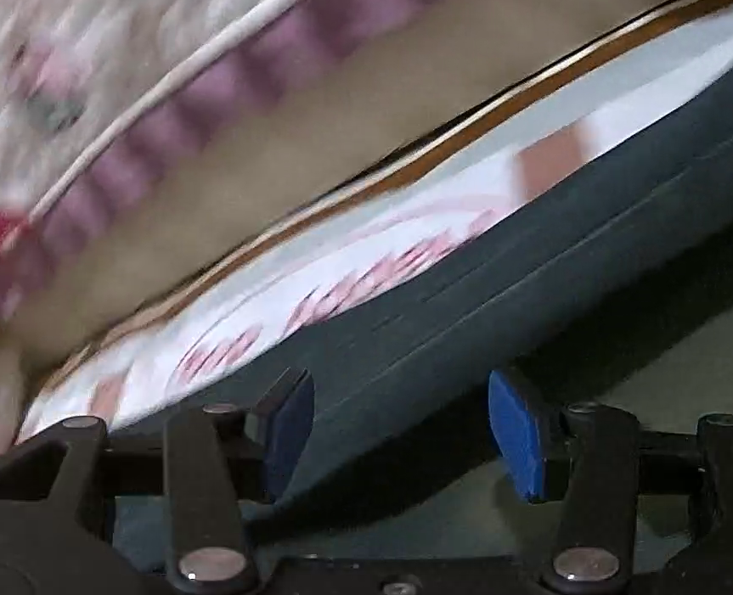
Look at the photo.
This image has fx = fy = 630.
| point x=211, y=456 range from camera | 8 centimeters. |
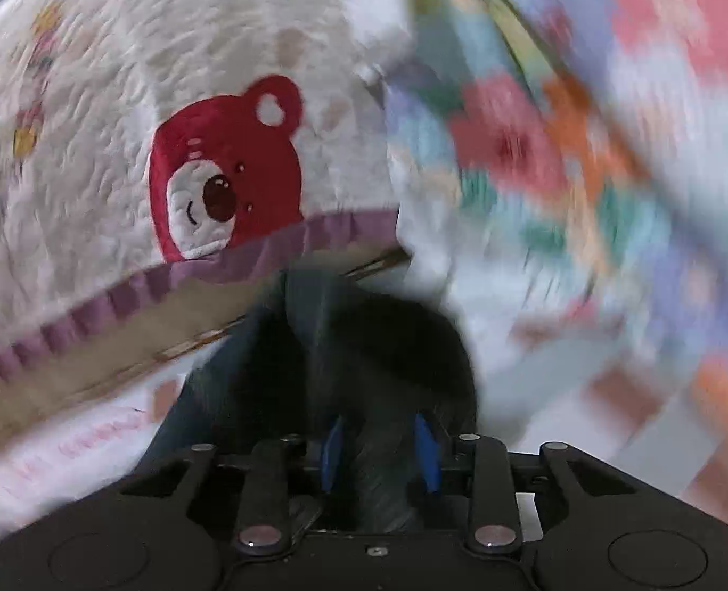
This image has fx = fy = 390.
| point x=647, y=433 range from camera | 23 centimeters. |
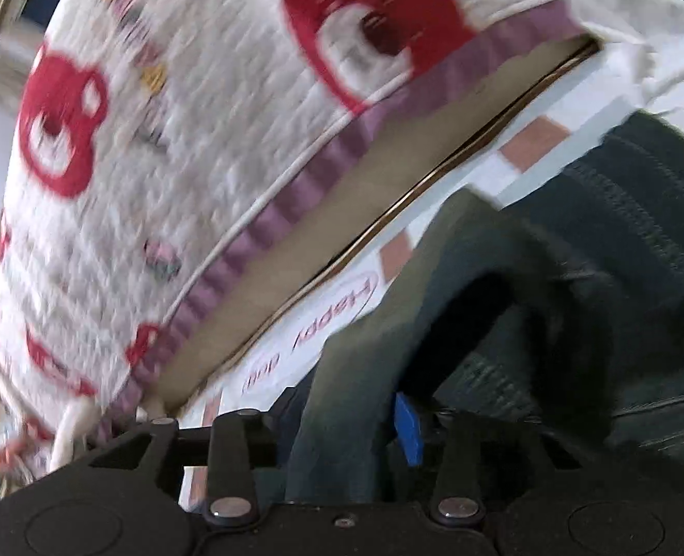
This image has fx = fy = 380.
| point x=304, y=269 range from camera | 54 centimeters. |
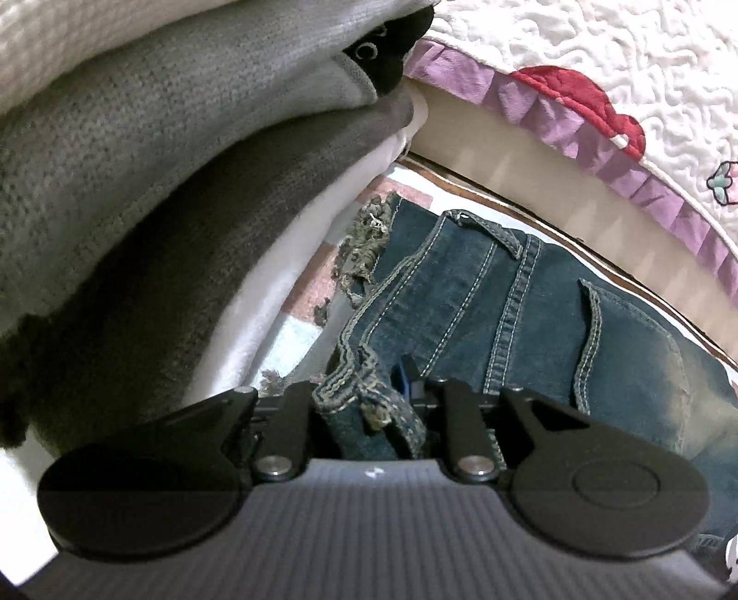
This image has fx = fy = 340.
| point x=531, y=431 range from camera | 7 centimeters. |
